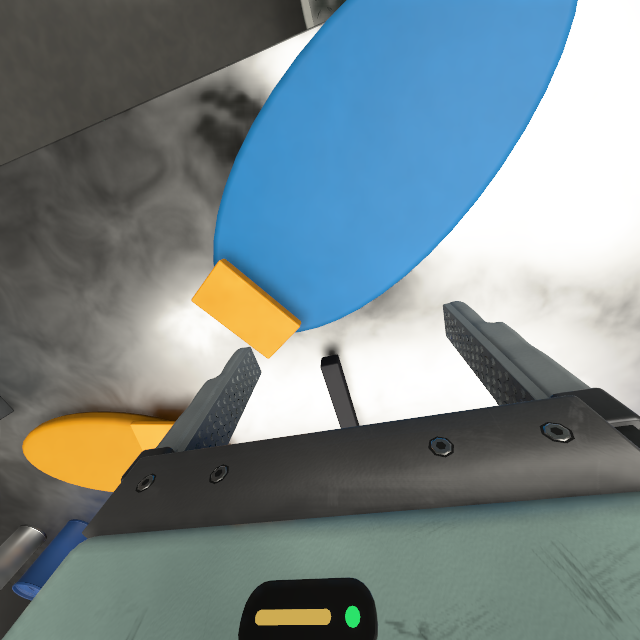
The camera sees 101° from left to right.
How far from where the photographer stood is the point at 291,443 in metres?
0.064

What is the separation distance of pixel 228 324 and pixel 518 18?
11.33 inches

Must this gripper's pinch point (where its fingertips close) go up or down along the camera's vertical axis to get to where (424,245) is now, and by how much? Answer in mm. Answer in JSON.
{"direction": "up", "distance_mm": 73}

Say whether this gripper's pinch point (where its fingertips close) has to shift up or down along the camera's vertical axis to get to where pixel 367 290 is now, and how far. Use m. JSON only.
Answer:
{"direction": "up", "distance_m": 0.038}

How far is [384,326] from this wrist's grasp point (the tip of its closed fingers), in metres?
0.132

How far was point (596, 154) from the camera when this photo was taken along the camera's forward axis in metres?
0.200

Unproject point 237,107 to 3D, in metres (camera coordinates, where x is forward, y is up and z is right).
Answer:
(0.205, 0.167, -0.065)

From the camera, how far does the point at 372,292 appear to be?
0.231 meters

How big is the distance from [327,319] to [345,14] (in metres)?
0.206

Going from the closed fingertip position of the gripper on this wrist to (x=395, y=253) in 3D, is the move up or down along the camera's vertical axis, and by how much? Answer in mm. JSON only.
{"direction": "up", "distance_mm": 67}

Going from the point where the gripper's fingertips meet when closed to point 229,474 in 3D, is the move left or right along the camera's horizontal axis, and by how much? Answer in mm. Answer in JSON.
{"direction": "left", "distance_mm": 35}

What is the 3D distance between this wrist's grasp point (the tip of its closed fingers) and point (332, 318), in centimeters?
9.4

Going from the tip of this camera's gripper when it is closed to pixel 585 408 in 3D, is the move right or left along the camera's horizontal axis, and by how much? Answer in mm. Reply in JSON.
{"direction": "right", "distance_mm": 38}

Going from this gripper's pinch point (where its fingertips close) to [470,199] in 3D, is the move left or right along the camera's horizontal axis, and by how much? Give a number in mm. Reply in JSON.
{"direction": "right", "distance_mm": 99}

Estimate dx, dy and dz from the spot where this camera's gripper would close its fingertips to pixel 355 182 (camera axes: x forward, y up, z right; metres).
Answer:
(0.045, 0.116, 0.013)

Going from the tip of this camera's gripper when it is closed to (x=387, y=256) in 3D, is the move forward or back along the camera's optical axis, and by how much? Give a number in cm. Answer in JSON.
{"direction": "forward", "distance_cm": 6.6}

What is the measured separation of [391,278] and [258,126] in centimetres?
15.3

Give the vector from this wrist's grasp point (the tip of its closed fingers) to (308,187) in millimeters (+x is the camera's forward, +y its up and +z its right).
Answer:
(49, 115, -23)

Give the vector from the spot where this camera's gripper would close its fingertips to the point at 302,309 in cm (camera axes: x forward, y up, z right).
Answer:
(9.1, 2.2, -3.0)

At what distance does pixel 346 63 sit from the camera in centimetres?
16.9
